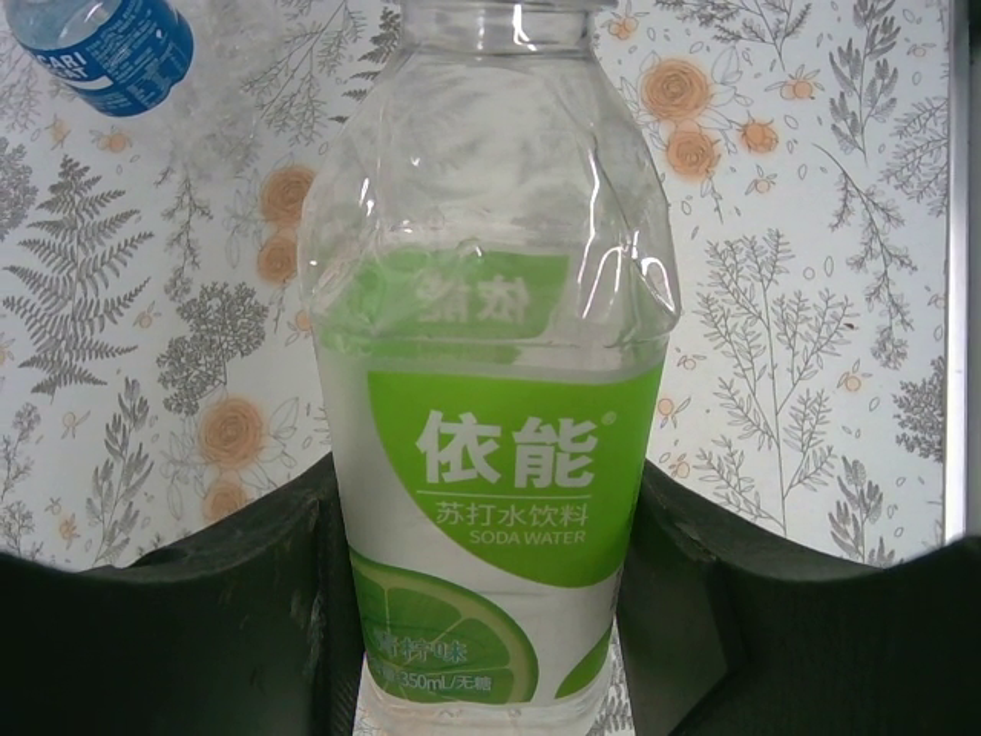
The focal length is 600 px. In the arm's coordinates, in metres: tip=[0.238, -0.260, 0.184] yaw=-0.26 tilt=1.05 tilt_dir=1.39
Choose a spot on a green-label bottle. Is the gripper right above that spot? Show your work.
Green-label bottle: pixel (491, 397)
Spot straight below the gripper: (489, 444)
Error right in the picture ≈ 0.009 m
Error up in the picture ≈ 0.004 m
Picture right, in the arm's axes = (cos(yaw), sin(yaw)) = (cos(-0.26), sin(-0.26)) = (0.966, -0.257)
Picture up, in the arm's axes = (-sin(yaw), cos(yaw)) = (0.257, 0.966)
Move = error right * picture right + error up * picture up = 0.009 * (0.966, -0.257) + 0.004 * (0.257, 0.966) = (0.010, 0.002) m
Goal = tip + move = (0.238, -0.260) + (0.010, 0.002) = (0.248, -0.258) m
Distance to move = sqrt(0.010^2 + 0.002^2) = 0.010 m
Lined up (within 0.02 m)? 0.010 < 0.02, so yes
